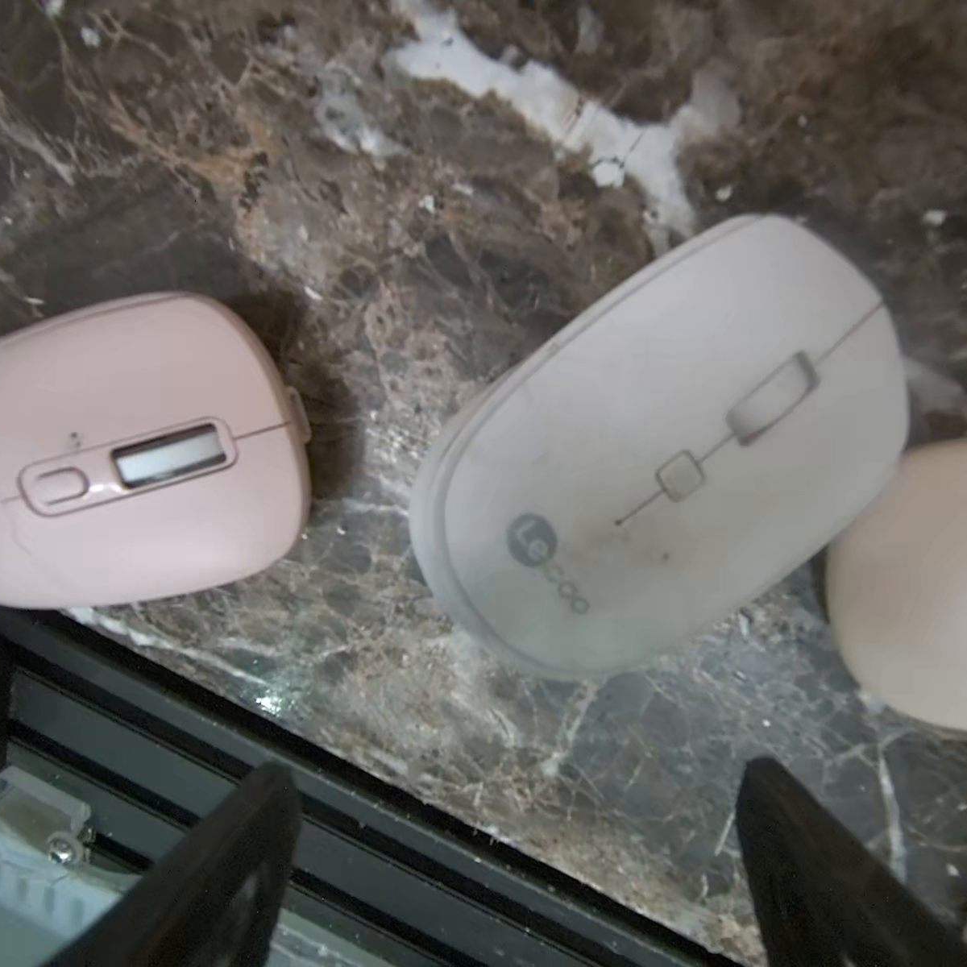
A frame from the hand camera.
1. In which direction, leftward or rightward from the camera, would a sideways sweep of the white mouse seen at (x=660, y=453) bring it into contact with the pink mouse seen at (x=92, y=453)?
(A) rightward
(B) leftward
B
2. Of the two ends of the x-interval covering the pink mouse seen at (x=92, y=453) and the white mouse seen at (x=660, y=453), which, right or left, is set by the pink mouse seen at (x=92, y=453)?
(A) left
(B) right
A
